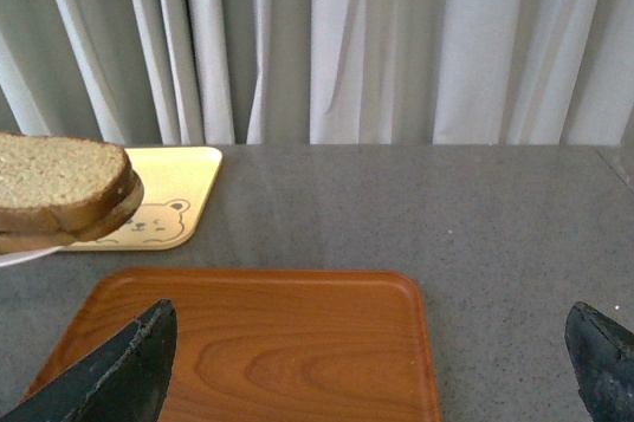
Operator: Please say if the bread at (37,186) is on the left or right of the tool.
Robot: left
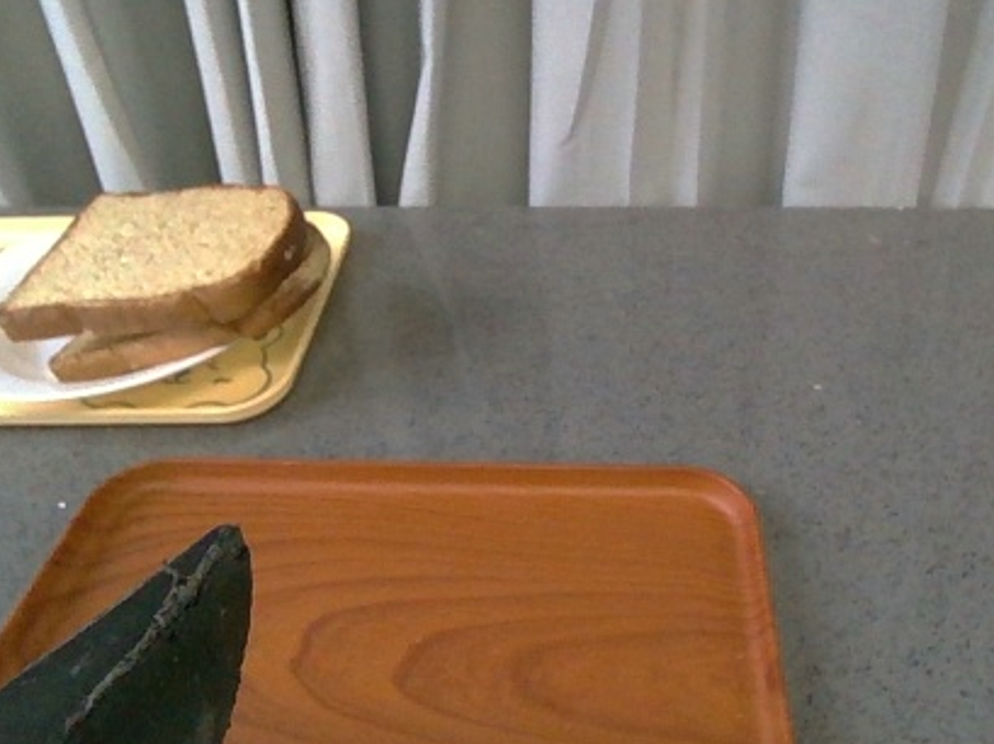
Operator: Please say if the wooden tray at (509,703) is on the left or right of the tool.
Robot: left
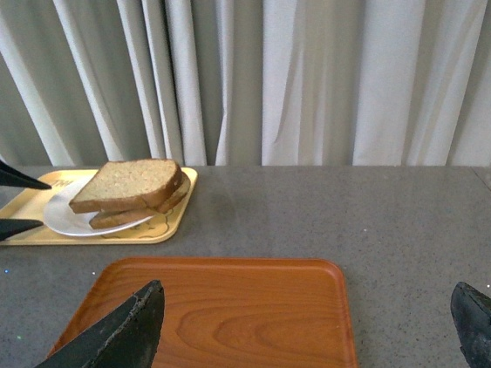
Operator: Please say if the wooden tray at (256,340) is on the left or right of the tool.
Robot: left
